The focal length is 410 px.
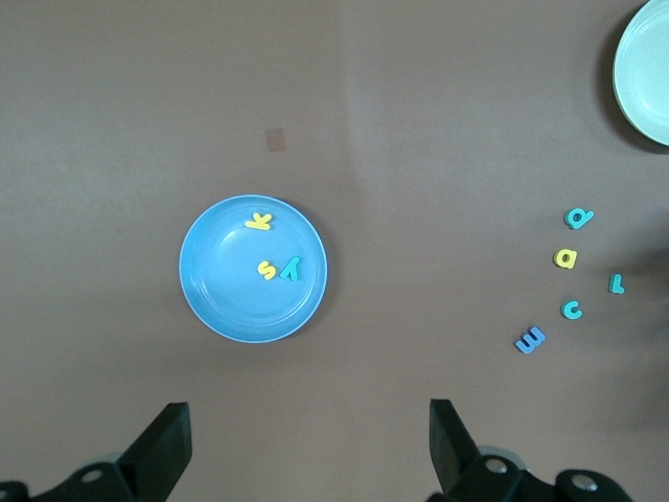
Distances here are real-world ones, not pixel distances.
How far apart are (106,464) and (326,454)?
534 mm

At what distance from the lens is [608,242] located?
54.0 cm

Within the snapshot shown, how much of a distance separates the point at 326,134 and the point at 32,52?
409mm

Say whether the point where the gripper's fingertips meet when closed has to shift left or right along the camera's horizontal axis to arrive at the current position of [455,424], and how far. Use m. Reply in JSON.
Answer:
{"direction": "right", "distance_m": 0.048}

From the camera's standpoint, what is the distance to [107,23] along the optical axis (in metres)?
0.532

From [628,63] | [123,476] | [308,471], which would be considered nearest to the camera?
[123,476]

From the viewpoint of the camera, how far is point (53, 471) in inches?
23.81

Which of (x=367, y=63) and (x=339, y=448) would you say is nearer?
(x=367, y=63)

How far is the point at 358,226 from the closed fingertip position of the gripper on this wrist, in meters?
0.401

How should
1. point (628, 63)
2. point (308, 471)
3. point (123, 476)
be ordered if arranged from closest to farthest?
point (123, 476), point (628, 63), point (308, 471)

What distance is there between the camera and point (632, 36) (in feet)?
1.636

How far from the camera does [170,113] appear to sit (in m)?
0.542

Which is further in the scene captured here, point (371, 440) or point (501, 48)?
point (371, 440)

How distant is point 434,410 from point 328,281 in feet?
1.390

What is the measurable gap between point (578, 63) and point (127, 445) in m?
0.822

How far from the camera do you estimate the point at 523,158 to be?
0.533m

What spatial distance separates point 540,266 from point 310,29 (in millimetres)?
438

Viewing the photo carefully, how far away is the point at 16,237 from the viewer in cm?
56.8

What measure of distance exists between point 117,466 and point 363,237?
0.458 metres

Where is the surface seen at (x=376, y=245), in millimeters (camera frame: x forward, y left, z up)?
(552, -53, 14)

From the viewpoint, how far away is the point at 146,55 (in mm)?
535

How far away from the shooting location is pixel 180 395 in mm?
585

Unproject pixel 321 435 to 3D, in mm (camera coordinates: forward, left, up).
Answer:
(585, 24, -261)

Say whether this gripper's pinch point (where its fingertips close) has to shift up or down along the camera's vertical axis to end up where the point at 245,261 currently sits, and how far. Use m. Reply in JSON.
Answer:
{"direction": "up", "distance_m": 0.053}

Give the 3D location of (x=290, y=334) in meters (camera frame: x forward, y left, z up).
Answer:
(0.541, 0.064, -0.105)

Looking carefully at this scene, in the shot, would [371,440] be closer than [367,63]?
No

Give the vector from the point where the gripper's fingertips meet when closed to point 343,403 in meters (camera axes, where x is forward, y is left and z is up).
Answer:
(0.414, -0.018, -0.149)
